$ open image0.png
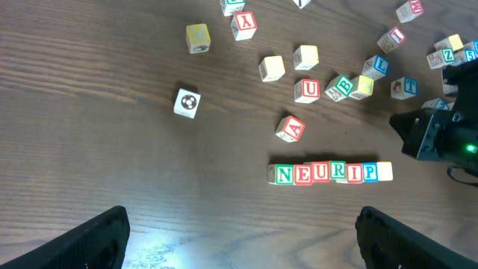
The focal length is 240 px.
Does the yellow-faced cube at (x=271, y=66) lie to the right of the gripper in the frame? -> yes
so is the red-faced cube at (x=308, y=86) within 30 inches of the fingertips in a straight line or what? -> yes
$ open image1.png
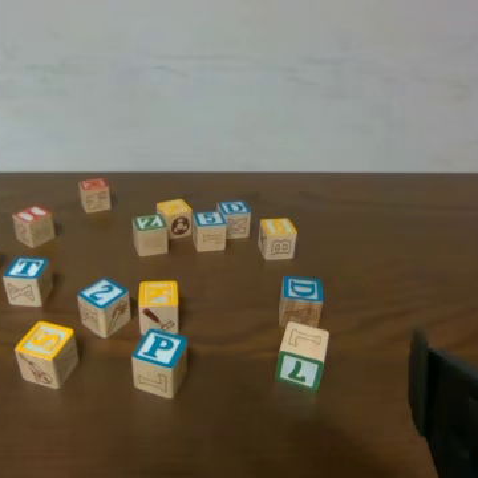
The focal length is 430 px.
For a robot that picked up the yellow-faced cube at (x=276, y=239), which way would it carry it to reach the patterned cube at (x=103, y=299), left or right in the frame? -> left
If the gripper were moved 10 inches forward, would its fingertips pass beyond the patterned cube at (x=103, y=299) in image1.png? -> yes
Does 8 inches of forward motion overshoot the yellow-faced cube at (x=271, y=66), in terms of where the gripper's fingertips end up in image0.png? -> no
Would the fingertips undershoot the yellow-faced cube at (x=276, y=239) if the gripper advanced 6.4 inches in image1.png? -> yes
